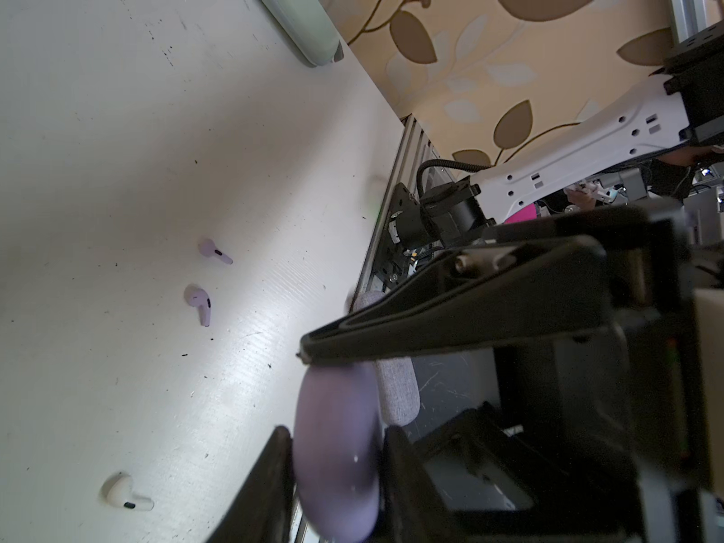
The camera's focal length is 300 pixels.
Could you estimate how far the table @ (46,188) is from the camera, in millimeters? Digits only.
206
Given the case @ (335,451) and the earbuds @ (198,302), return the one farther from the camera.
earbuds
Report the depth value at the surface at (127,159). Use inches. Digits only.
9.9
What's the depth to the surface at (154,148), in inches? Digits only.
10.6
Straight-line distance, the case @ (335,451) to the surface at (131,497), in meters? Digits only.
0.232
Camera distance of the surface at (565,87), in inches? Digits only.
23.5
